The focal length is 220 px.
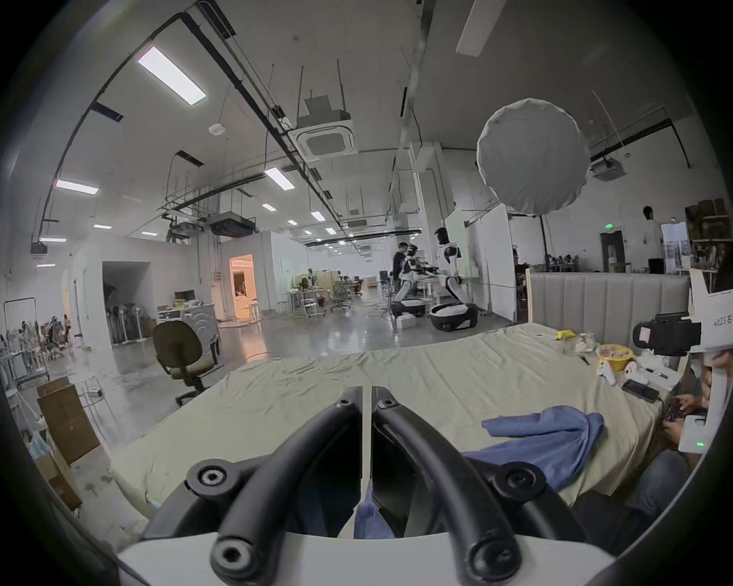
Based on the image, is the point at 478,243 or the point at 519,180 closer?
the point at 519,180

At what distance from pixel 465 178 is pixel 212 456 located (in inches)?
355.59

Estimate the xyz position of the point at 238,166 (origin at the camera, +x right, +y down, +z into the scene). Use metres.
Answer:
(-4.175, -4.151, 5.489)

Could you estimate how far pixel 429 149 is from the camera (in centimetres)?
391.7

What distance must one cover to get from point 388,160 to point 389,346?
268.15 inches

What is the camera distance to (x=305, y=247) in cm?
828.6

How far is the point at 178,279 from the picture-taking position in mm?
5572

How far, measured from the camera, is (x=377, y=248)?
815.6 centimetres

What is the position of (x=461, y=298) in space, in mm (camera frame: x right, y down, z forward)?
(1467, 72, 3172)

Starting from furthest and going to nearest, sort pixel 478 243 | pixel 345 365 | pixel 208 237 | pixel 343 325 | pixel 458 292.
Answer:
1. pixel 208 237
2. pixel 343 325
3. pixel 478 243
4. pixel 458 292
5. pixel 345 365

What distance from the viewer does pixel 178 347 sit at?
1163mm

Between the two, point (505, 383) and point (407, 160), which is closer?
point (505, 383)

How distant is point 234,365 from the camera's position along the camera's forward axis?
250.5 cm

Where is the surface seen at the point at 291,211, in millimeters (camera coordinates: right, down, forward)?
(-2962, -3261, 7850)

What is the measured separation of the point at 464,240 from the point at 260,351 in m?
4.237

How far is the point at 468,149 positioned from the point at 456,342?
26.148 ft

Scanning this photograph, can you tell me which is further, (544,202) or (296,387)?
(544,202)

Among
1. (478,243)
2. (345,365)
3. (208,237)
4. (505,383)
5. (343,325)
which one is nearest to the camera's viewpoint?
(505,383)

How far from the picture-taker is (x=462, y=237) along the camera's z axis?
4.001 m

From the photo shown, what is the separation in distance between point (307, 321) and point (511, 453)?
5.636m

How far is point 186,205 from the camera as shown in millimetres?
4426

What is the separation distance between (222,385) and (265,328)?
4.690m

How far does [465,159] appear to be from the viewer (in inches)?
256.21
